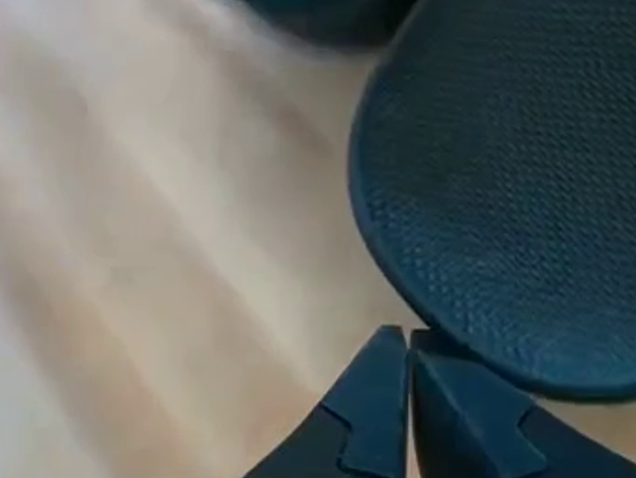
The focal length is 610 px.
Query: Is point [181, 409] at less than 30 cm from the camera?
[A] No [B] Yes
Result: [B] Yes
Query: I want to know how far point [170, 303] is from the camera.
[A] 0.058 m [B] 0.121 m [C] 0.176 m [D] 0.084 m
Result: [C] 0.176 m
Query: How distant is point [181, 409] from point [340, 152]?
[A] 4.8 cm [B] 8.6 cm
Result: [B] 8.6 cm
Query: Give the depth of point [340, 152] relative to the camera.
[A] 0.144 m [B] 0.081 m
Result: [A] 0.144 m
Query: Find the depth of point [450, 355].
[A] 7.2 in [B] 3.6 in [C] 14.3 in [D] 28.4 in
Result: [B] 3.6 in
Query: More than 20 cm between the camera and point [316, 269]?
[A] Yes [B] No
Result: [B] No
